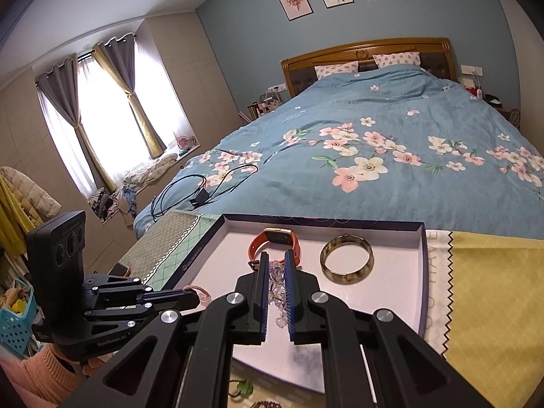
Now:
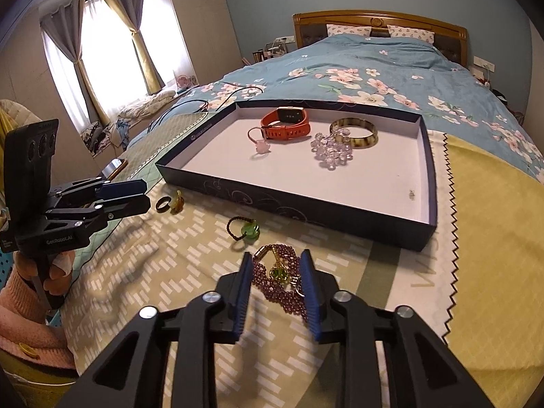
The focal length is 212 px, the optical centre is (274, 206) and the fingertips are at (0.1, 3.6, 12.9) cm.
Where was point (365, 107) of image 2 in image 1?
[358, 222]
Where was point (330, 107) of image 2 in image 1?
[321, 224]
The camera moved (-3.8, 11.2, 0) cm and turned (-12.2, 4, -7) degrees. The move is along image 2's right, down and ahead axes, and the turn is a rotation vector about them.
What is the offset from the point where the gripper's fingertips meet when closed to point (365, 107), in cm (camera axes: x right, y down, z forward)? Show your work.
In image 1: (358, 222)
Lens distortion: too large to triangulate
Estimated depth ≈ 24.3 cm
Right of the camera ≈ 12.1 cm
Down from the camera ≈ -13.3 cm
Offset = (right, down, depth) - fingertips = (12.1, -13.3, 24.3) - (0.1, 3.6, 12.9) = (12.0, -16.9, 11.4) cm
If I closed now, would that point be between the fingertips? no
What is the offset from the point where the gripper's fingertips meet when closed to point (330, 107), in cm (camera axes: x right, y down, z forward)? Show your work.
In image 1: (321, 224)
Lens distortion: too large to triangulate
Estimated depth ≈ 26.7 cm
Right of the camera ≈ 7.9 cm
Down from the camera ≈ -13.9 cm
Offset = (right, down, depth) - fingertips = (7.9, -13.9, 26.7) - (0.1, 3.6, 12.9) = (7.8, -17.5, 13.8) cm
If I closed now, would that point be between the fingertips? no
